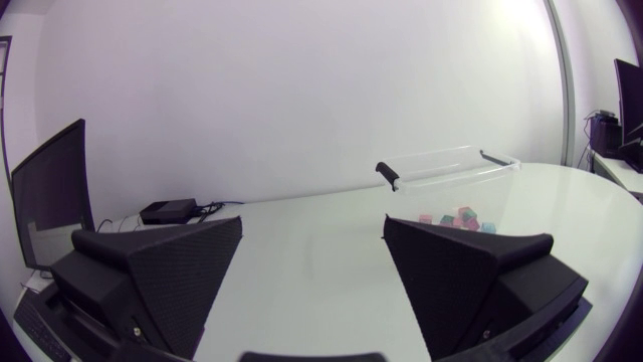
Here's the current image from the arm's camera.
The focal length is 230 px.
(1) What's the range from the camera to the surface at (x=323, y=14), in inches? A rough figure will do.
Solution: The z-distance from the camera to the surface at (x=323, y=14) is 26 inches.
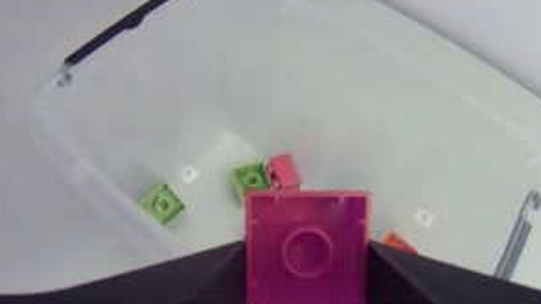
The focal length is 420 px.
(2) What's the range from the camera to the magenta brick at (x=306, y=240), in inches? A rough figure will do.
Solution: The z-distance from the camera to the magenta brick at (x=306, y=240) is 4 inches.
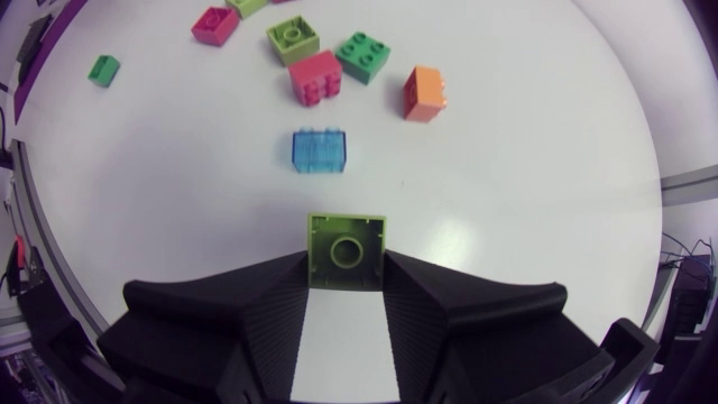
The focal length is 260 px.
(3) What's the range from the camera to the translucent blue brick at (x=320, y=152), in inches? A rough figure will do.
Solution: The z-distance from the camera to the translucent blue brick at (x=320, y=152) is 6 inches.
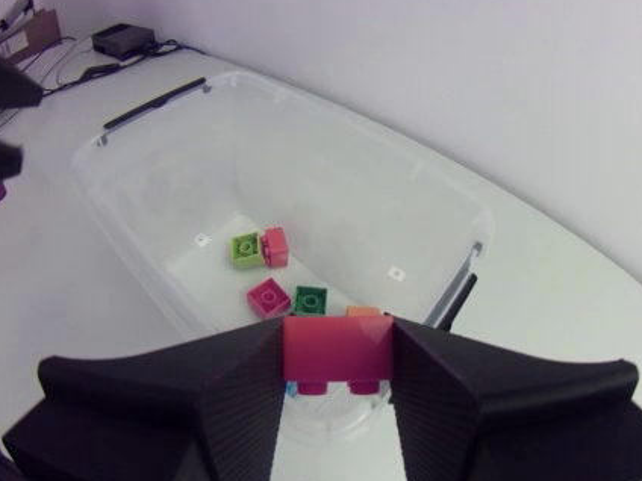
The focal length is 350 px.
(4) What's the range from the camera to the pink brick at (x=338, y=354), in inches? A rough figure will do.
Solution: The z-distance from the camera to the pink brick at (x=338, y=354) is 4 inches.
